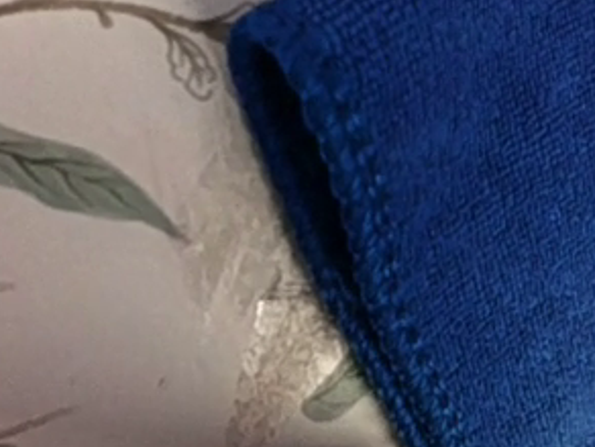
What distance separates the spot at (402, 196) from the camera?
8.2 cm.
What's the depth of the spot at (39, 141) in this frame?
7.3 cm.
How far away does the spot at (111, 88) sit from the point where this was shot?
7.4 cm.
